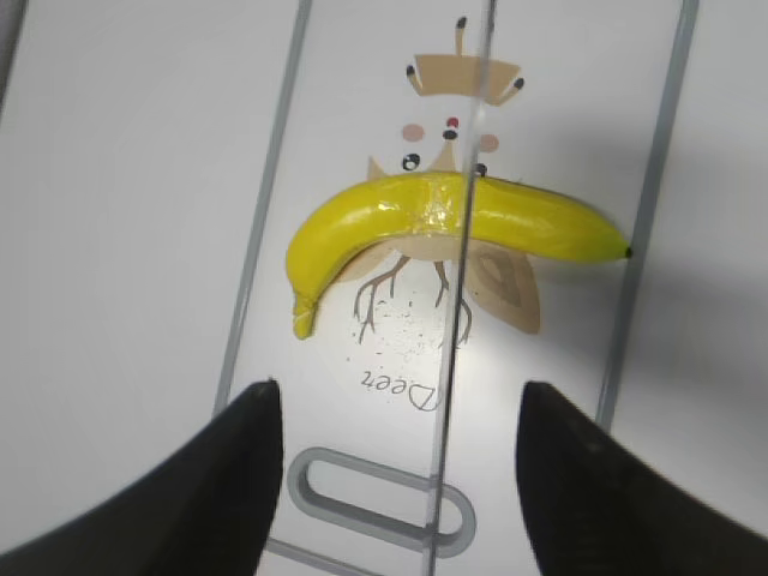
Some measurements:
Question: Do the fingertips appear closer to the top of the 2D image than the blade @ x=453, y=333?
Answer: No.

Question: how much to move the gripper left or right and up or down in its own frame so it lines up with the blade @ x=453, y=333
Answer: The gripper should go 34 mm to the right and 76 mm down.

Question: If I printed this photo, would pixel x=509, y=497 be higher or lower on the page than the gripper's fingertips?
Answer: Pixel x=509, y=497 is lower in the photo.

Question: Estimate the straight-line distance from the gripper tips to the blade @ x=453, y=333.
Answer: It's 213 mm.

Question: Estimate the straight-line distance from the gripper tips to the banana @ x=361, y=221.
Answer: It's 200 mm.

